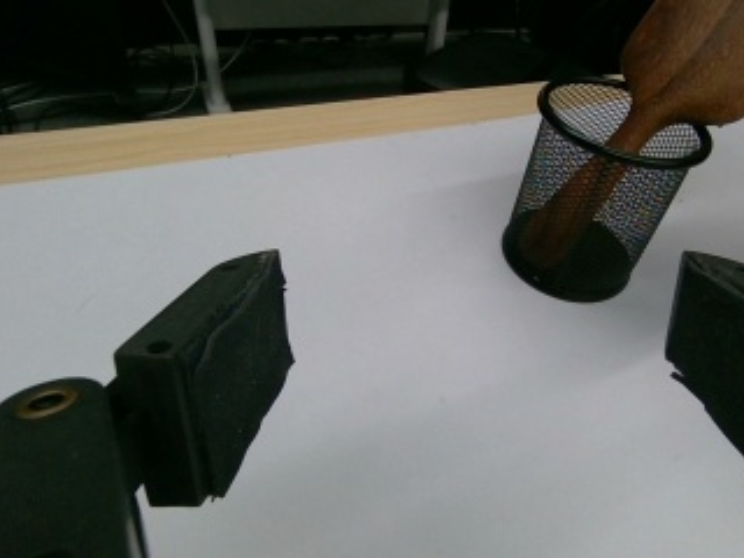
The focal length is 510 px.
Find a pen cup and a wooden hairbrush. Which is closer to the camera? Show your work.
Pen cup: pixel (584, 105), depth ≈ 28.7 cm
Wooden hairbrush: pixel (714, 52), depth ≈ 24.8 cm
Comparison: 24.8 < 28.7
Answer: wooden hairbrush
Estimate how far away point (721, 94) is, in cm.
25.3
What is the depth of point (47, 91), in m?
1.51
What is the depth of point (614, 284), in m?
0.30
